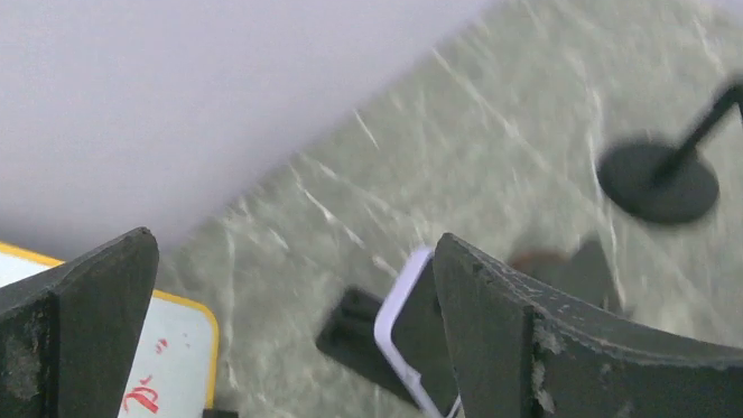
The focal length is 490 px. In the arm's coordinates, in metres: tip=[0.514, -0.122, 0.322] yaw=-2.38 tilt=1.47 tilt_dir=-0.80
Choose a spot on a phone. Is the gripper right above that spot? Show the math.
Phone: pixel (408, 323)
Going straight down, the gripper lands at: (343, 409)
Error right in the picture ≈ 0.050 m
Error up in the picture ≈ 0.029 m
Picture right, in the arm's axes = (cos(yaw), sin(yaw)) = (cos(-2.38), sin(-2.38)) = (-0.724, -0.690)
Picture up, in the arm's axes = (-sin(yaw), cos(yaw)) = (0.690, -0.724)
Move = error right × picture right + error up × picture up = 0.050 × (-0.724, -0.690) + 0.029 × (0.690, -0.724) = (-0.016, -0.055) m
Goal = tip + move = (0.514, -0.122) + (-0.016, -0.055) = (0.498, -0.177) m
Distance to move = √((-0.016)² + (-0.055)²) = 0.057 m
Lined up (within 0.02 m)? 0.057 ≥ 0.02, so no
